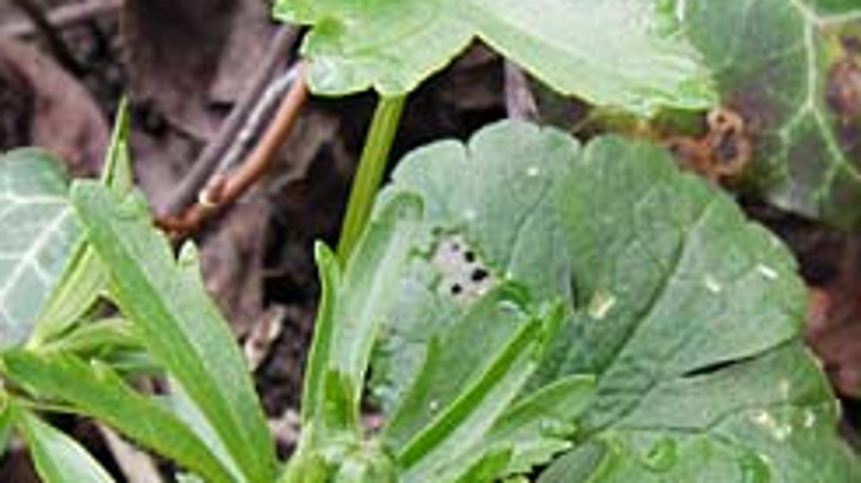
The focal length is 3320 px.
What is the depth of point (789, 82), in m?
0.41
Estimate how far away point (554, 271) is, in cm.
37.1
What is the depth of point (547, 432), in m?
0.31
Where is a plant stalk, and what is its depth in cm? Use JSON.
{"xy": [369, 173], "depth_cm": 34.3}
